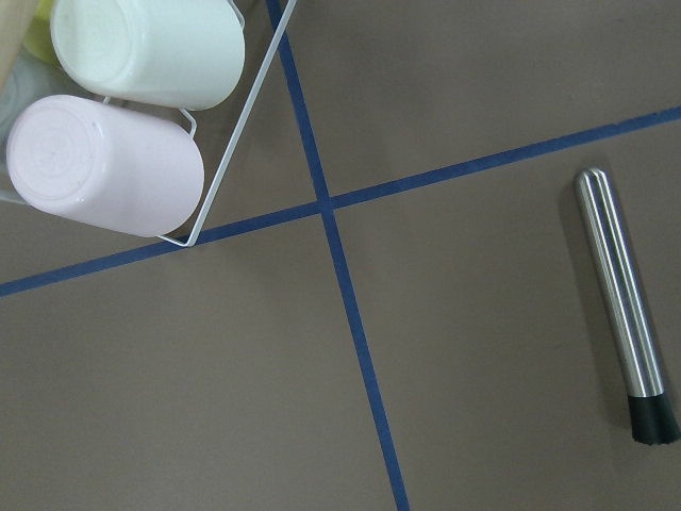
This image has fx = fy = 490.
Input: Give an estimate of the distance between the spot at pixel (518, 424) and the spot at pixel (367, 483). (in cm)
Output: 12.7cm
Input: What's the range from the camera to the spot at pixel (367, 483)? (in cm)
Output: 38.8cm
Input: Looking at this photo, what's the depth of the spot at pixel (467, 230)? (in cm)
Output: 38.6cm
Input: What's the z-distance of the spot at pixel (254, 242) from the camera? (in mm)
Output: 391mm
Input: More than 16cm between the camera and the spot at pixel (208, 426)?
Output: yes
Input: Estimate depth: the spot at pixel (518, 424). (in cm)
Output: 38.4cm
